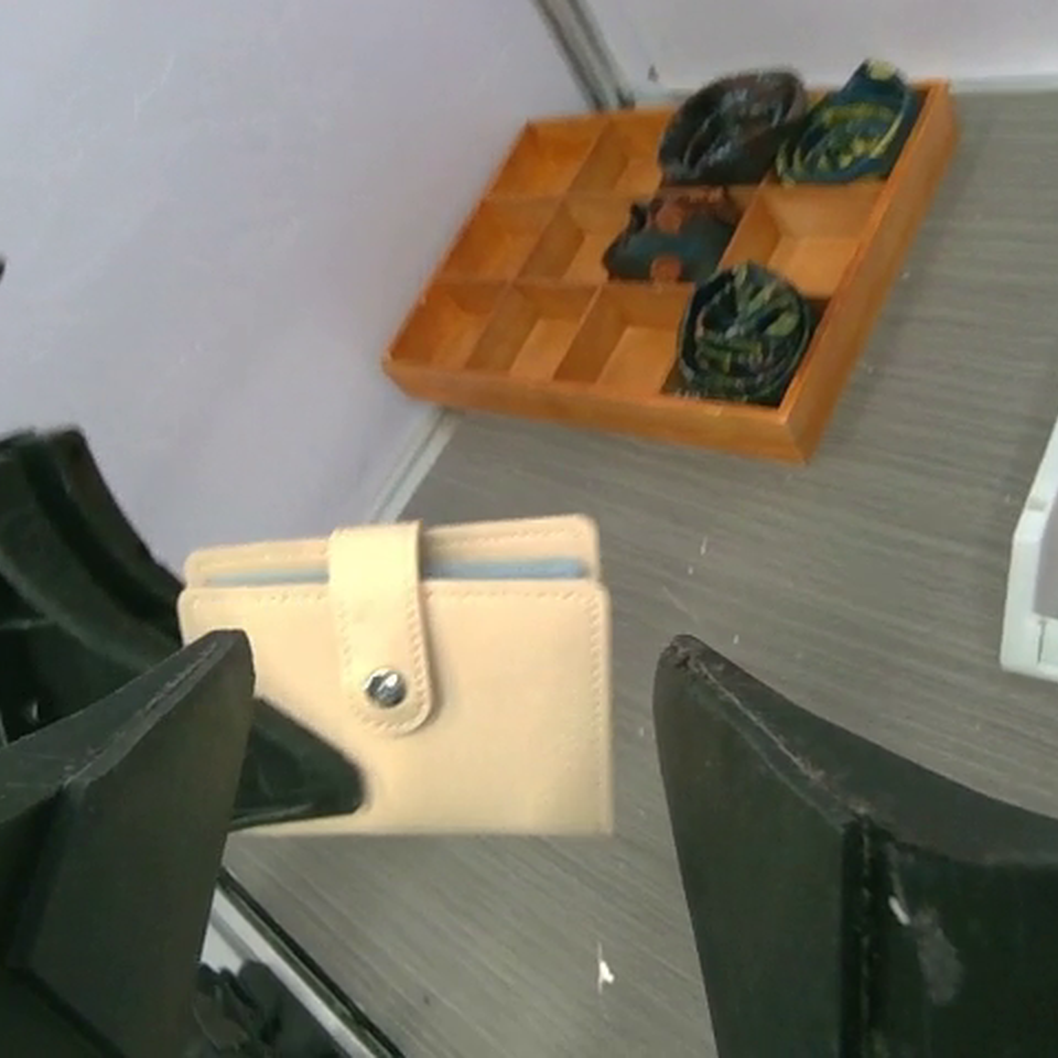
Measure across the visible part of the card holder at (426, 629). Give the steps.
True size ~ 7.7 cm
Edges: (391, 525), (398, 831)
Size in pixels = sqrt((398 - 391)**2 + (831 - 525)**2) = 306 px
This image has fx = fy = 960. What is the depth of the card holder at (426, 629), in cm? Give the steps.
Depth = focal length * true size / size in pixels = 960 * 7.7 / 306 = 24.2 cm
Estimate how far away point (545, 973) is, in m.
0.49
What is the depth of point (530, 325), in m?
0.73
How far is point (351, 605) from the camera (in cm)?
22.3
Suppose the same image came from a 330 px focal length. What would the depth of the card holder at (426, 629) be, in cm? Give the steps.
Depth = focal length * true size / size in pixels = 330 * 7.7 / 306 = 8.3 cm
